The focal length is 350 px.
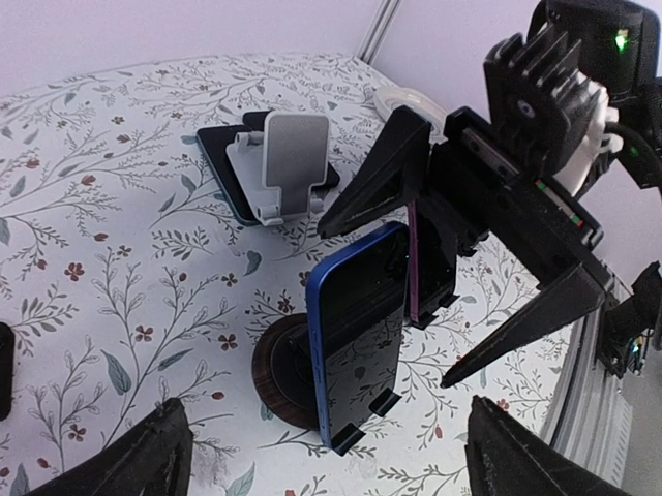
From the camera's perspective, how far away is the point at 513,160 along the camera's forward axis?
0.514 ft

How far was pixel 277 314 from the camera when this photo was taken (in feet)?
0.90

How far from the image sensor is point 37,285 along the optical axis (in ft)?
0.68

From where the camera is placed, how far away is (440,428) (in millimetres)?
255

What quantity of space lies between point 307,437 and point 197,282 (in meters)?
0.14

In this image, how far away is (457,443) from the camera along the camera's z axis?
0.821 ft

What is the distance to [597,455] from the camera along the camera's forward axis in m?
0.28

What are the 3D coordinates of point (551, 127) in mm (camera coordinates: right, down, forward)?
(69, -35, 90)

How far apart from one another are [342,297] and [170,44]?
516mm

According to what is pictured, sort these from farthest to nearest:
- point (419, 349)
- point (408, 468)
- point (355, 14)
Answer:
point (355, 14)
point (419, 349)
point (408, 468)

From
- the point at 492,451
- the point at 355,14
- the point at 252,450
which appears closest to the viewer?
the point at 492,451

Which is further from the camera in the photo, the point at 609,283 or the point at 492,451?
the point at 609,283

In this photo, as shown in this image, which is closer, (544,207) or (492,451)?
(492,451)

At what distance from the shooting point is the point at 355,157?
464 mm

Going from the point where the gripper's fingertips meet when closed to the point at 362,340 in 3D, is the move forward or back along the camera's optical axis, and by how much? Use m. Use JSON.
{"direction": "forward", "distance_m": 0.088}

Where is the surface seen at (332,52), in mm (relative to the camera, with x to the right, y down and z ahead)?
(11, -439, 731)

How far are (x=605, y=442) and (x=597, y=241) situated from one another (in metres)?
0.37

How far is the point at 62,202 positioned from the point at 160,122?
0.16 metres

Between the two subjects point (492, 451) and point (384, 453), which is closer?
point (492, 451)

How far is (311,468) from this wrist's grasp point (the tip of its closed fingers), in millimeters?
151

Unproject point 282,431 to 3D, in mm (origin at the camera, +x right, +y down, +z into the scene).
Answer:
(-31, 129, 217)

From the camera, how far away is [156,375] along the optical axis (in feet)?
0.68

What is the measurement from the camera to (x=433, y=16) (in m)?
0.66

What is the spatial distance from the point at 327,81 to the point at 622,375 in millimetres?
705

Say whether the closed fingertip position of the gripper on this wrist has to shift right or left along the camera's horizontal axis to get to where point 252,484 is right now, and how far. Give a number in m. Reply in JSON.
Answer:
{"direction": "left", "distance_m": 0.048}

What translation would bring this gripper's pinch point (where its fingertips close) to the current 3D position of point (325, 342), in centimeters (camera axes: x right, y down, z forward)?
(-0.1, -0.6, 6.3)

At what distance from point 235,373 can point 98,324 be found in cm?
10.6
